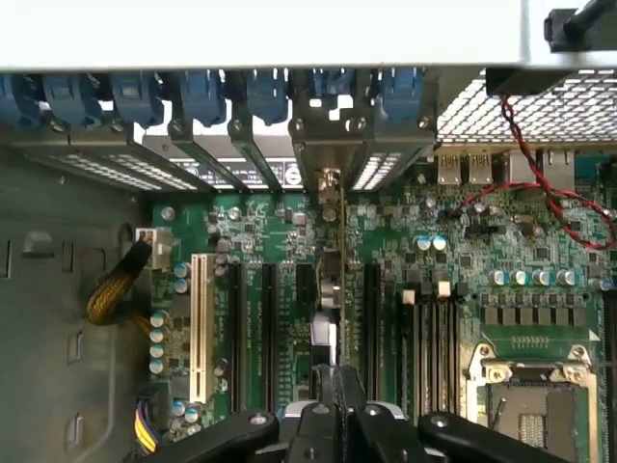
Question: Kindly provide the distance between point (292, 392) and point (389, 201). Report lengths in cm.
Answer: It's about 13.1 cm.

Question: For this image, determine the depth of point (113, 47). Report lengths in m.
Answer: The camera is 0.085 m from point (113, 47).

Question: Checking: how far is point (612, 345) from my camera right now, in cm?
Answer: About 22.2 cm from the camera.

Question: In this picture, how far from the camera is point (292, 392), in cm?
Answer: 23.1 cm, roughly.

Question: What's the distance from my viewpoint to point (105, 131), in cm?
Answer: The depth is 12.7 cm.

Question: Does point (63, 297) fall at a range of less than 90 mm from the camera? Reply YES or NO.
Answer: NO

